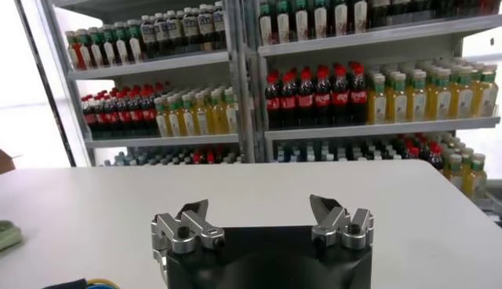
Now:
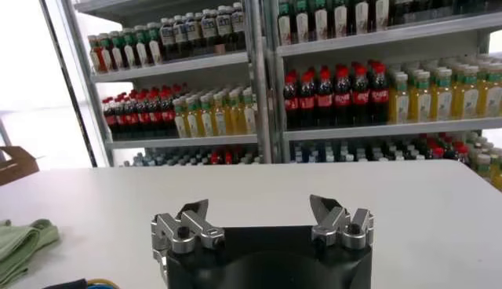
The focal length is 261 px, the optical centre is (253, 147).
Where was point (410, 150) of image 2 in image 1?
[388, 150]
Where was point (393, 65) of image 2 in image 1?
[372, 67]
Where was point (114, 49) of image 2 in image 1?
[93, 45]
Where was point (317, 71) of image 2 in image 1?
[298, 72]
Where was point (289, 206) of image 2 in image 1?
[261, 206]
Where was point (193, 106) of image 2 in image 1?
[174, 105]
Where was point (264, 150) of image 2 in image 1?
[247, 149]
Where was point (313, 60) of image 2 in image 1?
[294, 61]
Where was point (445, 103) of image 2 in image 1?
[420, 104]
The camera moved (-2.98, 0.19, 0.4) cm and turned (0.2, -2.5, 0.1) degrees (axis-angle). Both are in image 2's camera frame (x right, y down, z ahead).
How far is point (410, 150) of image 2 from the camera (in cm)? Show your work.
In image 1: (388, 150)
Lens distortion: small
Without the rotation = (388, 150) rotated by (-0.2, 2.5, -0.1) degrees = (403, 151)
Parallax in x = 403 - 410 = -7 px, too small to triangulate
Depth by eye ~ 111.4 cm
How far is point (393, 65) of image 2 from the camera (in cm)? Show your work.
In image 1: (372, 67)
Lens distortion: small
Without the rotation = (372, 67) rotated by (-0.2, 2.5, -0.1) degrees = (386, 66)
Parallax in x = 386 - 393 = -7 px, too small to triangulate
Depth by eye ~ 122.6 cm
